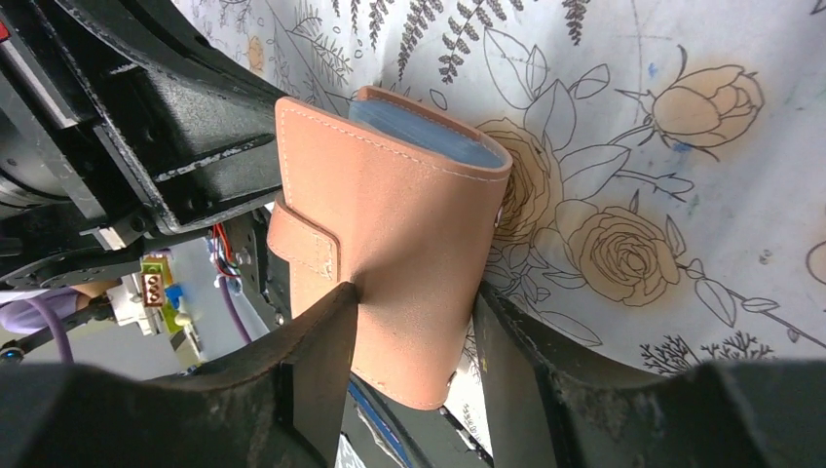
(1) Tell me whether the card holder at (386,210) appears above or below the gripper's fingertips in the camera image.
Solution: Above.
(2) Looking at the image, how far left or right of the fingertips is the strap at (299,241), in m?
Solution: Left by 0.04 m.
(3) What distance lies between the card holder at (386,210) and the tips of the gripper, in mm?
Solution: Approximately 37 mm.
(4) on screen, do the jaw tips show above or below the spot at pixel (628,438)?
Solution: Above.
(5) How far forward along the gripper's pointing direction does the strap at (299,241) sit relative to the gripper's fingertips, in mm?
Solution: Approximately 13 mm.
